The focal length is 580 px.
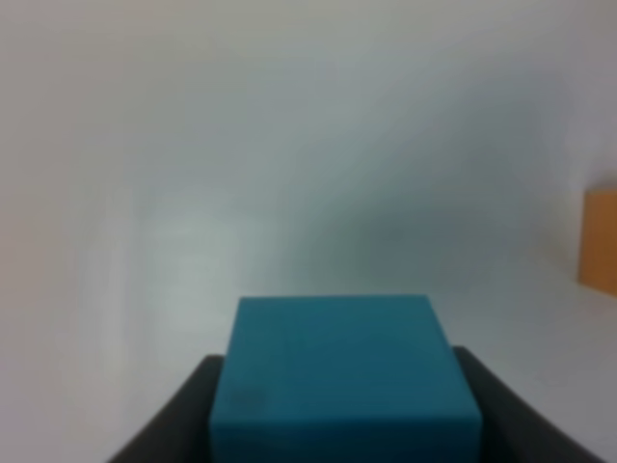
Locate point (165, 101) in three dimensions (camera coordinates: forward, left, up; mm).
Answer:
(256, 62, 59)

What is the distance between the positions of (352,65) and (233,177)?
7.0 cm

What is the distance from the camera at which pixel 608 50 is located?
0.24 metres

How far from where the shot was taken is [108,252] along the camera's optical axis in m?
0.26

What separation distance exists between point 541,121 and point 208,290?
160 millimetres

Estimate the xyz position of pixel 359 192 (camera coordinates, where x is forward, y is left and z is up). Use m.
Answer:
(0.252, -0.023, 0.019)

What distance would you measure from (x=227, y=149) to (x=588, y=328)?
173 millimetres

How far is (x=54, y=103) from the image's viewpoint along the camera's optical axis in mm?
260

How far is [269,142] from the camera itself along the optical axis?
9.99 inches

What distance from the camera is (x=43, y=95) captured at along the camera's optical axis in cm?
26.0

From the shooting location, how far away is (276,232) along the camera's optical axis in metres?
0.26

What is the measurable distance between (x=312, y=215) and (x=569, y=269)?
111 mm

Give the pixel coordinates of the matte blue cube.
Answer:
(341, 371)

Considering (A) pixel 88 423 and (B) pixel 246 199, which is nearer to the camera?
(A) pixel 88 423

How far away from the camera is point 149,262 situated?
26.0 cm

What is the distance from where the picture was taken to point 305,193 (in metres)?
0.25

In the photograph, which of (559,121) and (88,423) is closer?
(88,423)
